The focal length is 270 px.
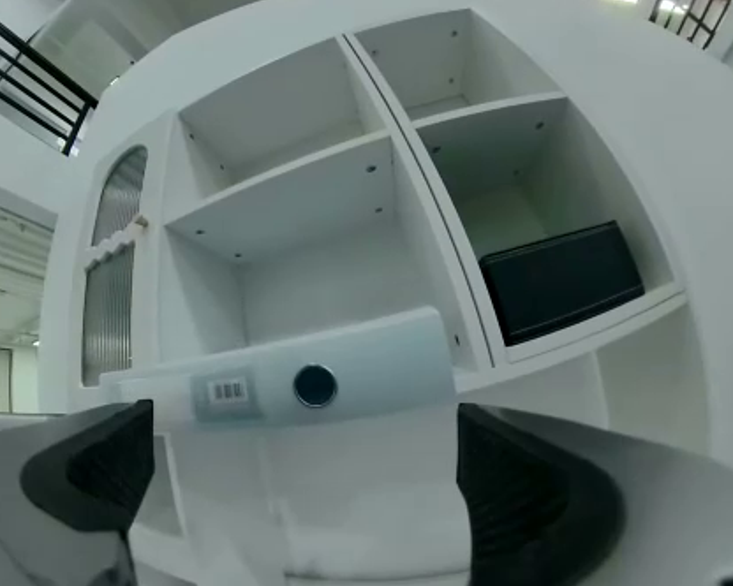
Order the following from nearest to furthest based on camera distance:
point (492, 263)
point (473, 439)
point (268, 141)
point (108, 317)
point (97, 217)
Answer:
point (473, 439) → point (492, 263) → point (108, 317) → point (97, 217) → point (268, 141)

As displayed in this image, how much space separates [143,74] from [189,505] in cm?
244.6

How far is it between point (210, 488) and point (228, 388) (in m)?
0.315

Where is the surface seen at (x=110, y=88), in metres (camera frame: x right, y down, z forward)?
(-2.145, -1.860, 1.272)

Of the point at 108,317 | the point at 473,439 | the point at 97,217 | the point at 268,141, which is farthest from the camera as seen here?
the point at 268,141

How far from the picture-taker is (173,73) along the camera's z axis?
0.981m

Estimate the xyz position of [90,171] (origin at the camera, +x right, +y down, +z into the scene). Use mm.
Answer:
(-1573, -732, 941)

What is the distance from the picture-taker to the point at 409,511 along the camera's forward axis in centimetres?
44.4

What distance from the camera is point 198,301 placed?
411mm

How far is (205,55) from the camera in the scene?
948 mm

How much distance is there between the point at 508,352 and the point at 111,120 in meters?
2.290

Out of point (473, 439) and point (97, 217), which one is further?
point (97, 217)

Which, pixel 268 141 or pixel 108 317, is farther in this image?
pixel 268 141

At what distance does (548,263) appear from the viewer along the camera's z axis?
0.278 m

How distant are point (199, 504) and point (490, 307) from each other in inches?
18.43

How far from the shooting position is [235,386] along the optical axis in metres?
0.167

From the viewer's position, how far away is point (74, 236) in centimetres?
81.6

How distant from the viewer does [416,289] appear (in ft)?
1.739

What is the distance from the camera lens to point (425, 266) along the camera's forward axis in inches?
16.56

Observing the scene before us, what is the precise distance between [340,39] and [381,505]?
91.5 centimetres

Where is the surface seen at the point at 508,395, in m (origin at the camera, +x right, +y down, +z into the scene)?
(0.272, 0.190, 0.481)

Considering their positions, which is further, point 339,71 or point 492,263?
point 339,71

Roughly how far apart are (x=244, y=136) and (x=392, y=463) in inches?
32.47
